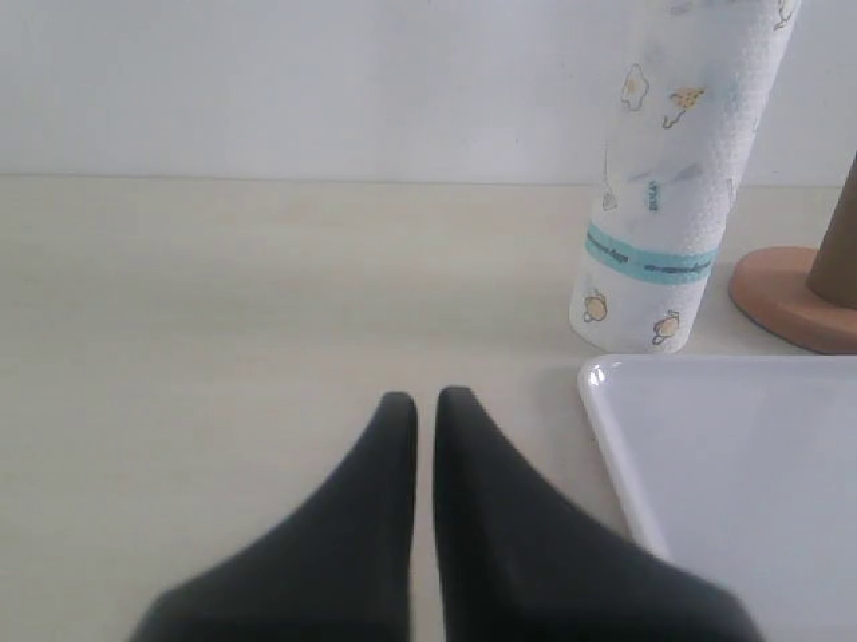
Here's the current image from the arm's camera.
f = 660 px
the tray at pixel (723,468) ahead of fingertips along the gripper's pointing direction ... 8 in
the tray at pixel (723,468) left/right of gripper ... Right
